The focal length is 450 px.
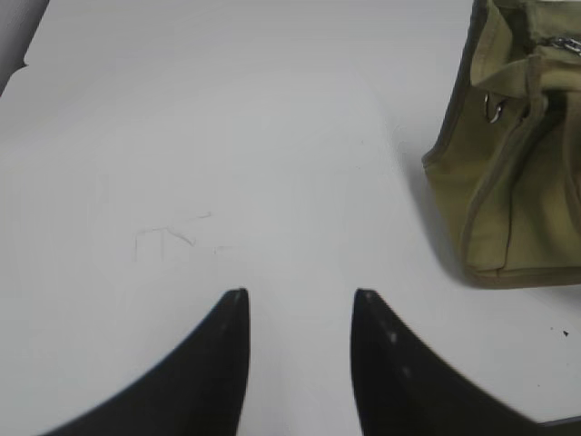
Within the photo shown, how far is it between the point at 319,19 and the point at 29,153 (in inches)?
18.81

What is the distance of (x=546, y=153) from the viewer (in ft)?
1.069

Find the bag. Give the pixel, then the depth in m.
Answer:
(508, 163), 0.327 m

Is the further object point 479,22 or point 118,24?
point 118,24

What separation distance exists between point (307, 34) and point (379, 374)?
687 millimetres

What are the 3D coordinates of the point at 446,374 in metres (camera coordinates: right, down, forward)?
(0.028, 0.030, 0.079)

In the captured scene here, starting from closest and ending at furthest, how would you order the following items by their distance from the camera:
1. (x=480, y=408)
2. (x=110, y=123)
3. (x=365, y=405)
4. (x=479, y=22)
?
(x=480, y=408)
(x=365, y=405)
(x=479, y=22)
(x=110, y=123)

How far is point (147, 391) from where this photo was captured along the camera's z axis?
0.071m

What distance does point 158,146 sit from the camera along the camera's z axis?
1.761 ft

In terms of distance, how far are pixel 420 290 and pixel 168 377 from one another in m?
0.354

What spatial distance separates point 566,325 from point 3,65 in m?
0.784

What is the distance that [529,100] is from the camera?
29.0 cm

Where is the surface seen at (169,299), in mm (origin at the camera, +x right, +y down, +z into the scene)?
(-108, 86, 400)

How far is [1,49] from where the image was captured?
67.9 cm

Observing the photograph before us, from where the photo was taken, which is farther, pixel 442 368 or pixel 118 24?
pixel 118 24

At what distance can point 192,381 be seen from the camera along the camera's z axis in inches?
2.94

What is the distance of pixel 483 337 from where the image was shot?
369mm

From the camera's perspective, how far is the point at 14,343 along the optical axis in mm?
375
